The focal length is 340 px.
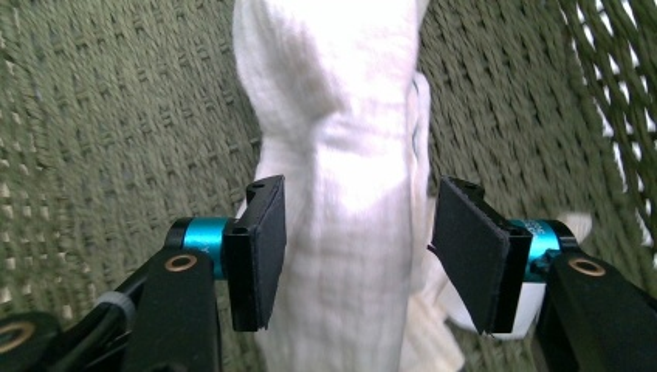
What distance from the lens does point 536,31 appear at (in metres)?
0.154

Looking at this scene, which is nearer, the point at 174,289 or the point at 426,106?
the point at 174,289

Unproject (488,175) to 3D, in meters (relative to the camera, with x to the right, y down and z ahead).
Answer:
(0.072, -0.005, 0.152)

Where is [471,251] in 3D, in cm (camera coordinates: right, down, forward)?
(3.5, 1.6, 8.1)

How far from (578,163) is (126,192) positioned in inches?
8.16

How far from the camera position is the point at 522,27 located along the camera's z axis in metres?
0.154

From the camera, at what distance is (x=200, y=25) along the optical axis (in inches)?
6.19

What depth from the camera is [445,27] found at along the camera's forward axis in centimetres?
15.5

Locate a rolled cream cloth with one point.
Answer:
[341,155]

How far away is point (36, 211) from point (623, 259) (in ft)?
0.878

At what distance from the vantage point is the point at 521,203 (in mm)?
152

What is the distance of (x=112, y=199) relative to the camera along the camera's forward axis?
156mm

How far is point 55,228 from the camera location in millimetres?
154

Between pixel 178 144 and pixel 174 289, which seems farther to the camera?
pixel 178 144

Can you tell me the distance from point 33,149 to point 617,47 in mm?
256

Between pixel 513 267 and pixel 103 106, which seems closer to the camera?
pixel 513 267

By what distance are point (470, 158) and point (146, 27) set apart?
16.3cm

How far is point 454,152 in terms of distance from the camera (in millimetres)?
153
